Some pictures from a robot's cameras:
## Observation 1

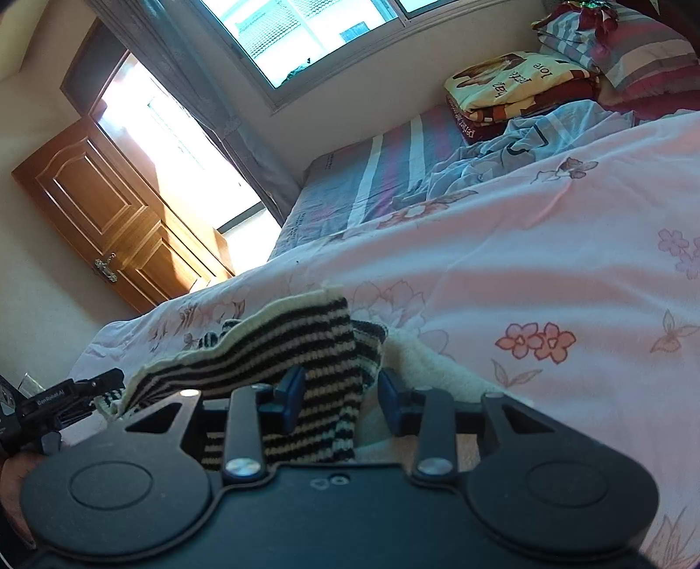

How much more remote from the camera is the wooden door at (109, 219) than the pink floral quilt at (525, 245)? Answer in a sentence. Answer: From the viewpoint, the wooden door at (109, 219) is farther than the pink floral quilt at (525, 245) by approximately 154.7 centimetres.
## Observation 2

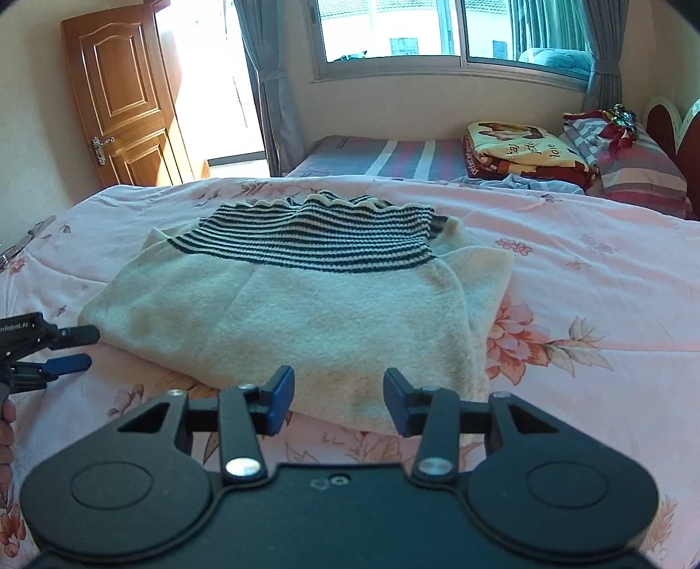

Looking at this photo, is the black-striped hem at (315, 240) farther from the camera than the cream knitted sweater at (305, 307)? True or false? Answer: True
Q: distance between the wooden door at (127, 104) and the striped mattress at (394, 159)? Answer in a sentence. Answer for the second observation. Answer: Measured point to point, the wooden door at (127, 104) and the striped mattress at (394, 159) are 177.9 centimetres apart.
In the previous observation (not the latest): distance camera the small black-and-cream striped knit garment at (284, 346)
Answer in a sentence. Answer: The camera sees the small black-and-cream striped knit garment at (284, 346) at a depth of 14.5 centimetres.
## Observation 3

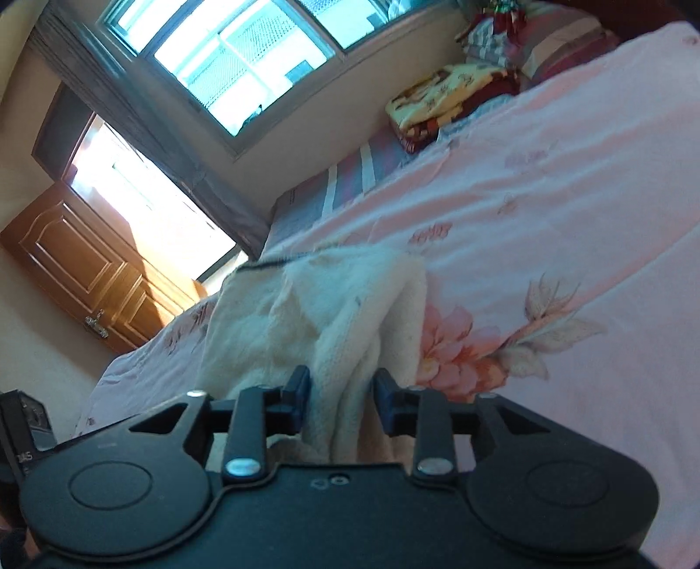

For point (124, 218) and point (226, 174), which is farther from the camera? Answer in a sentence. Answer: In terms of distance to the camera, between point (124, 218) and point (226, 174) the larger belongs to point (124, 218).
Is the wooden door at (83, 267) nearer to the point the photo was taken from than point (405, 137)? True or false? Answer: False
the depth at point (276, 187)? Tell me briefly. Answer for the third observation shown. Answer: The camera is separated from point (276, 187) by 183.1 centimetres.
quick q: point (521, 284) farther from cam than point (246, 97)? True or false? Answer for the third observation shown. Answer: False
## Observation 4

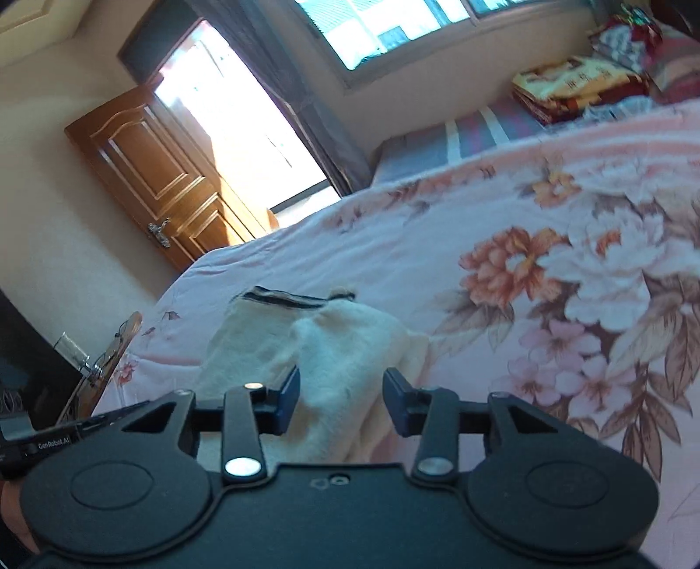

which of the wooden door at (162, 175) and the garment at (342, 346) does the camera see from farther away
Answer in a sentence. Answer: Of the wooden door at (162, 175) and the garment at (342, 346), the one with the larger depth is the wooden door.
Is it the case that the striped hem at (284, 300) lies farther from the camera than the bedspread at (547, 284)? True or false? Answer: True
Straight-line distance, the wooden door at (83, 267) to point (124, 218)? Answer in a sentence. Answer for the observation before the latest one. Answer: The estimated distance from point (124, 218) to the wooden door at (83, 267) is 60.0 centimetres.
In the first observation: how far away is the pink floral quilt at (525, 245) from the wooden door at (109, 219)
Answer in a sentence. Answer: The estimated distance from the pink floral quilt at (525, 245) to the wooden door at (109, 219) is 231.3 centimetres.
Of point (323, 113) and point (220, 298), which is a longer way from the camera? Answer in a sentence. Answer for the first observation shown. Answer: Given point (323, 113) and point (220, 298), the farther one from the lens is point (323, 113).
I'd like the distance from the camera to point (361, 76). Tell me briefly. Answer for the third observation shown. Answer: Point (361, 76) lies at roughly 140.3 centimetres from the camera.
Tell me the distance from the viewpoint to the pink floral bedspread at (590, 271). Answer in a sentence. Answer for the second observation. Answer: The depth of the pink floral bedspread at (590, 271) is 25.7 centimetres.
